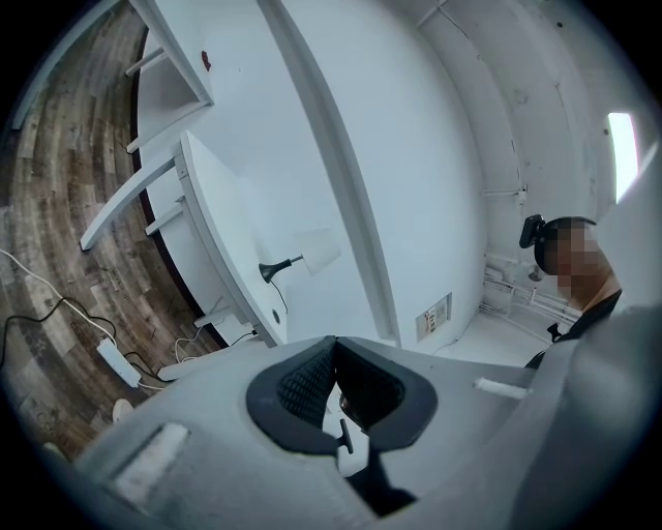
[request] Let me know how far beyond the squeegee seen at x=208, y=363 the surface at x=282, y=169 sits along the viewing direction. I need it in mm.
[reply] I don't see any squeegee in this image.
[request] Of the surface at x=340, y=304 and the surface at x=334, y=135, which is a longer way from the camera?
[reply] The surface at x=340, y=304
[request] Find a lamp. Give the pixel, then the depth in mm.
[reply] x=310, y=253, 620 millimeters
